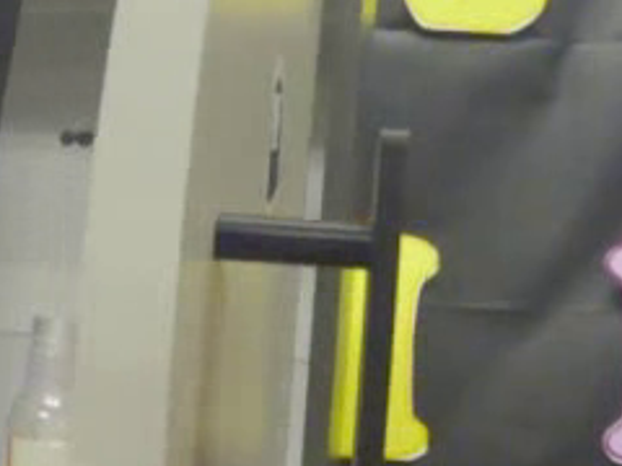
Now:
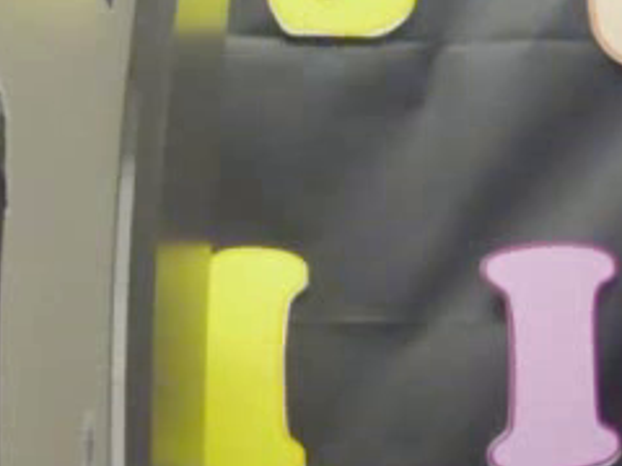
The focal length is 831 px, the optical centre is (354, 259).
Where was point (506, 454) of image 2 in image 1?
[621, 441]
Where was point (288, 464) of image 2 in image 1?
[413, 444]
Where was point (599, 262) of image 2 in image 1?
out of view
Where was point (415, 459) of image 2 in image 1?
[533, 443]
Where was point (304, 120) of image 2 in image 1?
[438, 112]
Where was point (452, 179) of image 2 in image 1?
[578, 174]
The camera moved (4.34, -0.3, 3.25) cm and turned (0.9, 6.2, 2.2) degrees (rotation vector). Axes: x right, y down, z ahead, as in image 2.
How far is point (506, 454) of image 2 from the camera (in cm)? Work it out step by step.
Match in image 1: (621, 441)
Lens distortion: too large to triangulate
Depth ~ 79.7 cm
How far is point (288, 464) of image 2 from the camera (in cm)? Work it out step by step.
Match in image 1: (413, 444)
Lens distortion: too large to triangulate
Depth ~ 78.8 cm
